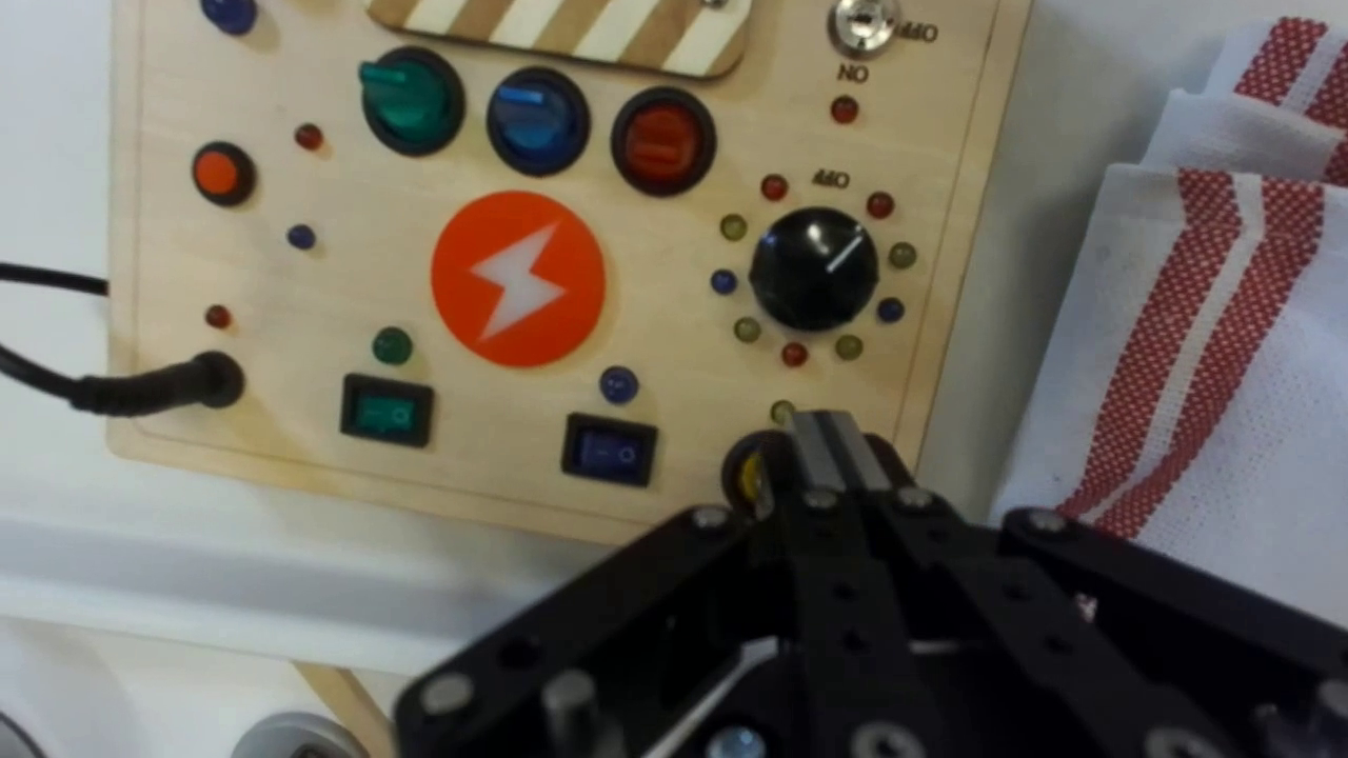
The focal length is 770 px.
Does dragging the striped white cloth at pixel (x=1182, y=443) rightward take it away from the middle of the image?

yes

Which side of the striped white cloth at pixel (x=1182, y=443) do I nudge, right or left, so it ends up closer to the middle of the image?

right

